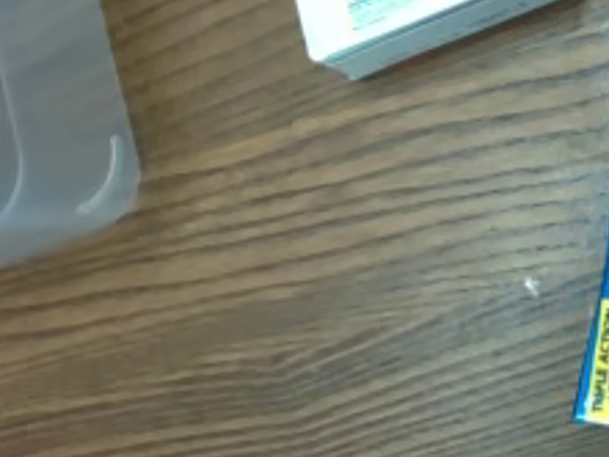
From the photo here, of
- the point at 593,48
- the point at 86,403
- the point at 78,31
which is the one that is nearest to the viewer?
the point at 593,48

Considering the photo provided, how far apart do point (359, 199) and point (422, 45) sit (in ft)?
0.181

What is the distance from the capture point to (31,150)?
26.1 cm

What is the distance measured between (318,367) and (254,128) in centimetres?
8.3

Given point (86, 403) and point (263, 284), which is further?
point (86, 403)

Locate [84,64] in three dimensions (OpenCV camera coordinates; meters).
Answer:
(-0.069, -0.053, 0.304)

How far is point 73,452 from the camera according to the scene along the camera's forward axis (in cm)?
33.4

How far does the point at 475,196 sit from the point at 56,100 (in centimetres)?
12.9

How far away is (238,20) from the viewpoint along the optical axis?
0.311 metres

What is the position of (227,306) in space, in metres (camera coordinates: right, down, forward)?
(-0.024, 0.026, 0.311)

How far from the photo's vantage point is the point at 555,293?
0.876ft

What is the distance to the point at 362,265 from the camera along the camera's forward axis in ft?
0.958

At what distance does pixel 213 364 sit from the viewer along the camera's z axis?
12.32 inches

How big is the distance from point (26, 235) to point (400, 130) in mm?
115

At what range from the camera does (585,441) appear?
0.863 ft

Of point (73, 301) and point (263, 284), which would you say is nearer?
point (263, 284)

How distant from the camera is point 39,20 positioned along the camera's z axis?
28.2 centimetres

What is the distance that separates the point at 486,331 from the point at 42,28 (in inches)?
6.39

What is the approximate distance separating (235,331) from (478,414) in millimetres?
87

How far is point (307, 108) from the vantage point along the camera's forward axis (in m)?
0.300

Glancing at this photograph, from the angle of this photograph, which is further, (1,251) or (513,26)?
(1,251)

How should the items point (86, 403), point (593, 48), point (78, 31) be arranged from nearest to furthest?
point (593, 48), point (78, 31), point (86, 403)

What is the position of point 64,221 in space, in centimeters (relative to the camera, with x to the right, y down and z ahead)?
(-7.0, -0.2, 28.3)
